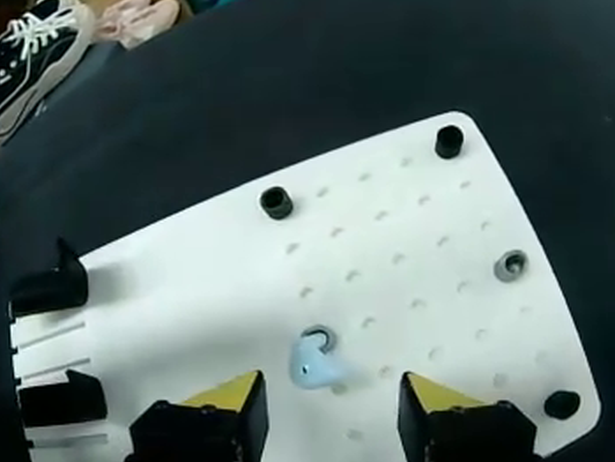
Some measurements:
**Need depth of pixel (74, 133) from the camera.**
24.0 cm

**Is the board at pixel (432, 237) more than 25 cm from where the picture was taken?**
no

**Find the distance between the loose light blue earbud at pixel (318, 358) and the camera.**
11.2 cm

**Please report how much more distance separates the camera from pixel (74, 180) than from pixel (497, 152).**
6.0 cm

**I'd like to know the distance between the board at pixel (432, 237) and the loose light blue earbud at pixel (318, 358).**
7.0 cm

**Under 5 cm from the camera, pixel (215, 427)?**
no

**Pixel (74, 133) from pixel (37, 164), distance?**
4.5 cm

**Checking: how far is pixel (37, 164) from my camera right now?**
24.1 cm

